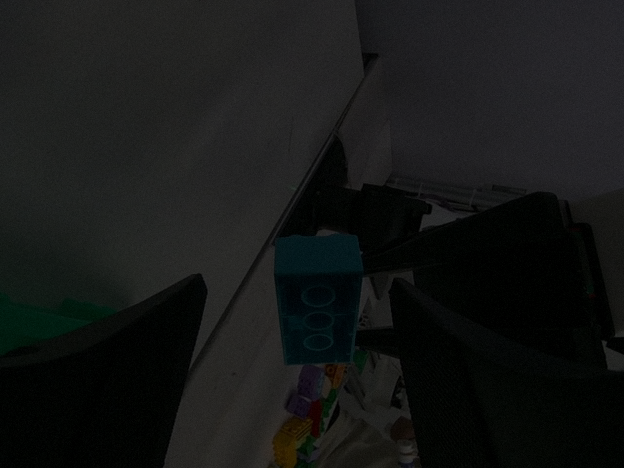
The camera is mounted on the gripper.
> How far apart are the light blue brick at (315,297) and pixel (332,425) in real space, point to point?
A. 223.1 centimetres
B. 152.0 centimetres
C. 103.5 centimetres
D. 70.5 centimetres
C.
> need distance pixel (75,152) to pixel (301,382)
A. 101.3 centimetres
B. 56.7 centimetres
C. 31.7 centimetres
B.
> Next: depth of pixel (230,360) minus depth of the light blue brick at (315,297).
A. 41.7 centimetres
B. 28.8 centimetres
B.
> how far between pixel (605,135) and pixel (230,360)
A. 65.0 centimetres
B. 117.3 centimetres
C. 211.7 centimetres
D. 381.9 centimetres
A.
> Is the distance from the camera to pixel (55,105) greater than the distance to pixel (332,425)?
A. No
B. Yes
A.
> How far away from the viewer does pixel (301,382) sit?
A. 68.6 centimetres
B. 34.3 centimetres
A.
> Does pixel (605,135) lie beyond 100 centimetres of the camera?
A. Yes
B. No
B.
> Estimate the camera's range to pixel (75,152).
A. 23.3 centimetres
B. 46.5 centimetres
A.
